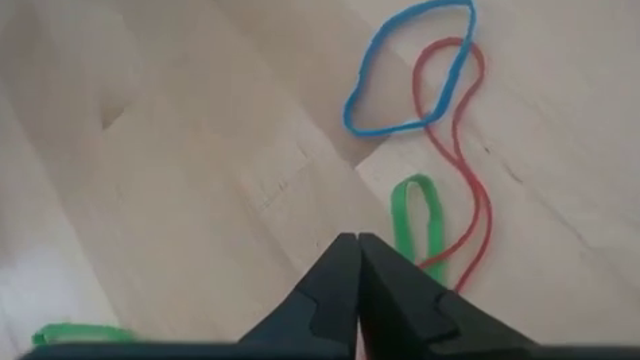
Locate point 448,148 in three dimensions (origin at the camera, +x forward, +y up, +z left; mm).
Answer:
(175, 12, -51)

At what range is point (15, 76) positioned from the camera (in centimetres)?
28.1

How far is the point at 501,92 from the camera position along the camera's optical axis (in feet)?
0.562

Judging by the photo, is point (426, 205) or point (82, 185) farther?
point (82, 185)

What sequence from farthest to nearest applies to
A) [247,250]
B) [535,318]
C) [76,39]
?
[76,39] → [247,250] → [535,318]

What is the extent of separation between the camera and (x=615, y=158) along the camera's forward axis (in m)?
0.154

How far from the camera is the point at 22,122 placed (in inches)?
10.66

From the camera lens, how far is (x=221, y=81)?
221 millimetres

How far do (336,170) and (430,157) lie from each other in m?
0.040

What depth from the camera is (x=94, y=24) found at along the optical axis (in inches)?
10.35

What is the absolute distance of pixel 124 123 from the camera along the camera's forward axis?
0.785 ft

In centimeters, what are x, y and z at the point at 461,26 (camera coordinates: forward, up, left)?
(18.2, 6.4, -5.8)

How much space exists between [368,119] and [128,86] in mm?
141

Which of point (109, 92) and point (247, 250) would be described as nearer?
point (247, 250)

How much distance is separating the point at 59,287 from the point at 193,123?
0.117 meters

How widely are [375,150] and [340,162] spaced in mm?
16

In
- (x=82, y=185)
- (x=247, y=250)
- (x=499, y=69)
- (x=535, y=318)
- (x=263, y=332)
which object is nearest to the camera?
(x=263, y=332)

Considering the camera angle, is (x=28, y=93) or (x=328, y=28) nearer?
(x=328, y=28)

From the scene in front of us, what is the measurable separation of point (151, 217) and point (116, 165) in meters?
0.040

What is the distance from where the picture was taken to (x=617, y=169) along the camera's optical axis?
0.153 meters

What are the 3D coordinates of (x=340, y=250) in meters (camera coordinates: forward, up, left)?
(0.094, -0.015, -0.004)

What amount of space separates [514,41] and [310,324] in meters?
0.155

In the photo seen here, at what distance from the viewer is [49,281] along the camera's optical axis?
23.8cm
